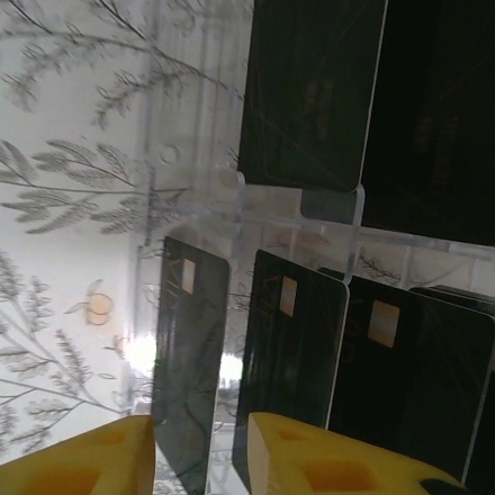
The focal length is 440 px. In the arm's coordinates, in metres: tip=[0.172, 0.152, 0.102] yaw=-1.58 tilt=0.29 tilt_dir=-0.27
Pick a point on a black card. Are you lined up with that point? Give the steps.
Black card: at (195, 277)
Spot straight below the gripper: (186, 343)
Error right in the picture ≈ 0.003 m
Error up in the picture ≈ 0.022 m
Picture right, in the arm's axes = (cos(yaw), sin(yaw)) = (cos(-1.58), sin(-1.58)) = (-0.009, -1.000)
Picture up, in the arm's axes = (-sin(yaw), cos(yaw)) = (1.000, -0.009)
Move = error right · picture right + error up · picture up = 0.003 · (-0.009, -1.000) + 0.022 · (1.000, -0.009) = (0.022, -0.003) m
Goal = tip + move = (0.172, 0.152) + (0.022, -0.003) = (0.194, 0.149) m
Distance to move = √(0.022² + (-0.003)²) = 0.022 m
Lined up (within 0.02 m)? 0.022 ≥ 0.02, so no
